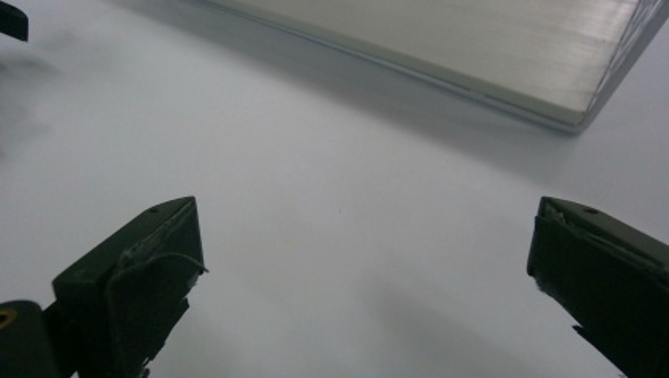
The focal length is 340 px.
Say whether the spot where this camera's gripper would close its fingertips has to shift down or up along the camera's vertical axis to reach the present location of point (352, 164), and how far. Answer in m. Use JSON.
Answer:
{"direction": "up", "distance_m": 0.020}

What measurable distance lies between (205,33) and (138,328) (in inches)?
11.08

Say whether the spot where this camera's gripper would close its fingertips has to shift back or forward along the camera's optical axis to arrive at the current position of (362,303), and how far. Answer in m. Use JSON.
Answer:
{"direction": "forward", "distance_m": 0.040}

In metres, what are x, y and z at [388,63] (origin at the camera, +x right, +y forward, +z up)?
(0.037, 0.230, 0.084)

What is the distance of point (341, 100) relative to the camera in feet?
0.736

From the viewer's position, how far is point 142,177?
20.8cm

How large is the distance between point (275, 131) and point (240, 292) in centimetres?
10.1

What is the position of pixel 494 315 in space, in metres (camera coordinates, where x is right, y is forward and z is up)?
(0.068, 0.143, -0.054)

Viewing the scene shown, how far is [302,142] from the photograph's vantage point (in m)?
0.208

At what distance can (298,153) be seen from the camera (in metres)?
0.204

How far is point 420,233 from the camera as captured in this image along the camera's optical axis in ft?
0.549

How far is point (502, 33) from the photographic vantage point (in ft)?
0.724

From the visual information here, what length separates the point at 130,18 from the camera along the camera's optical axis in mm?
317

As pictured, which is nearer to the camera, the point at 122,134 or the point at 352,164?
the point at 352,164

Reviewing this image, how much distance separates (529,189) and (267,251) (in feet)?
0.446

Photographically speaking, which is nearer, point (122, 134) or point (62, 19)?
point (122, 134)

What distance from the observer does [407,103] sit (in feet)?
0.709

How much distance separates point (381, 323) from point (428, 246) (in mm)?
43

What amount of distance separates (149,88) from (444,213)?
8.96 inches

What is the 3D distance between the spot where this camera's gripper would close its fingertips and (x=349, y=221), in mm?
64

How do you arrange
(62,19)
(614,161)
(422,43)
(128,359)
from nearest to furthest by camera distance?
1. (128,359)
2. (614,161)
3. (422,43)
4. (62,19)

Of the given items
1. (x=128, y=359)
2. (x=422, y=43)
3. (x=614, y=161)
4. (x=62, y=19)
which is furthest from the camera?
(x=62, y=19)

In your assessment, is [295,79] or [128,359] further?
[295,79]

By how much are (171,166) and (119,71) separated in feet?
0.405

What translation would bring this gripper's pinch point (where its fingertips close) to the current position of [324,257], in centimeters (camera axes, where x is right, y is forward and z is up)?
(-1.3, 5.4, -2.7)

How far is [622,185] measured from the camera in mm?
169

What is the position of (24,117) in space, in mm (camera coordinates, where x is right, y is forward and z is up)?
(-228, 251, 53)
